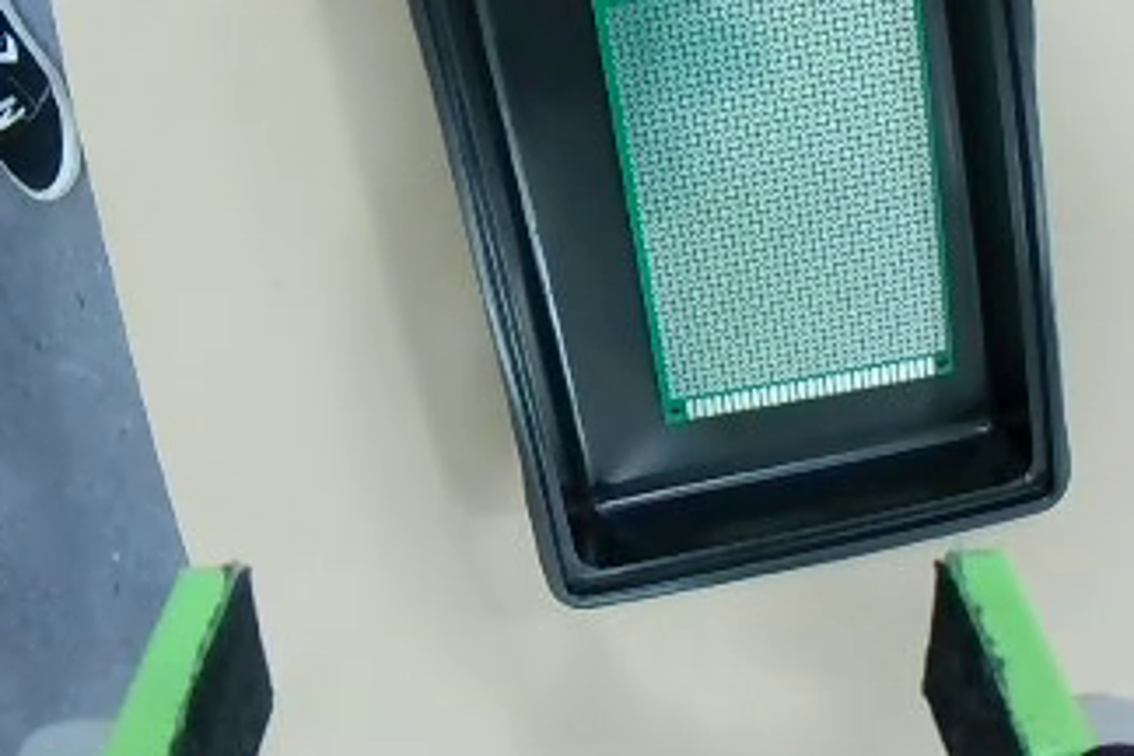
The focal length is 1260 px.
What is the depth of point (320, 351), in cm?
32.7
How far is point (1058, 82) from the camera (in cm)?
30.9
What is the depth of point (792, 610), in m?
0.356
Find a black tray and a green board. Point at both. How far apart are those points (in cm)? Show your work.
Black tray: pixel (645, 505), depth ≈ 33.5 cm
Green board: pixel (771, 75), depth ≈ 30.4 cm
Offset in the image plane ≈ 11.7 cm
Depth offset = 33.5 - 30.4 = 3.1 cm
Distance = sqrt(offset in the image plane^2 + depth offset^2) = sqrt(11.7^2 + 3.1^2) = 12.1 cm
